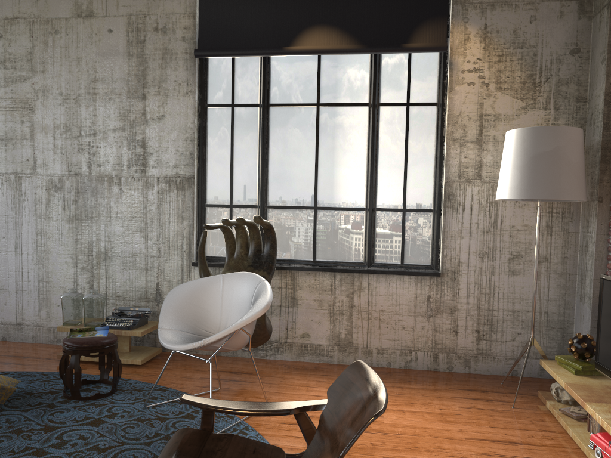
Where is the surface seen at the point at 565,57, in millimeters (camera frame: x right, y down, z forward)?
(2385, -1727, 4843)

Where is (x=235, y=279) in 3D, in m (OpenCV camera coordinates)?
(-0.56, 0.27, 4.29)

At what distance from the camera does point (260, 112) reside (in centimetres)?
541

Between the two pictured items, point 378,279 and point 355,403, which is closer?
point 355,403

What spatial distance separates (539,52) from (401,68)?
1.25m

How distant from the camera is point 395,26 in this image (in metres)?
5.03

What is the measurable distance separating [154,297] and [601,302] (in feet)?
13.6

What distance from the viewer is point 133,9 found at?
5.45m

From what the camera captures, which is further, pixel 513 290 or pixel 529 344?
pixel 513 290

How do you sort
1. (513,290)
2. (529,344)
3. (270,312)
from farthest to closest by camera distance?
(270,312)
(513,290)
(529,344)

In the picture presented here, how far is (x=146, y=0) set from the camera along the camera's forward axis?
17.8 feet

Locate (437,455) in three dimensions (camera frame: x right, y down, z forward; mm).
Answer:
(843, 1339, 3372)

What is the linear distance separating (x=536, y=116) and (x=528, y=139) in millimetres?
928

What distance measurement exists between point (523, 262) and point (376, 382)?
3.19m

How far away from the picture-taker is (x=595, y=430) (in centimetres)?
348

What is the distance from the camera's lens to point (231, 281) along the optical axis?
430cm

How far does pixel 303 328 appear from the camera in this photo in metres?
5.38

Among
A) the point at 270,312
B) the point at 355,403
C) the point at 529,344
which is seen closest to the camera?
the point at 355,403

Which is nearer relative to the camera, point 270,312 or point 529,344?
point 529,344

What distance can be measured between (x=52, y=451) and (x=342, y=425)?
6.66 feet

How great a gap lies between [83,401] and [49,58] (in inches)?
145

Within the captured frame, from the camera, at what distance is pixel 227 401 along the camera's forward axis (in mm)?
2737

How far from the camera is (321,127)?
533cm
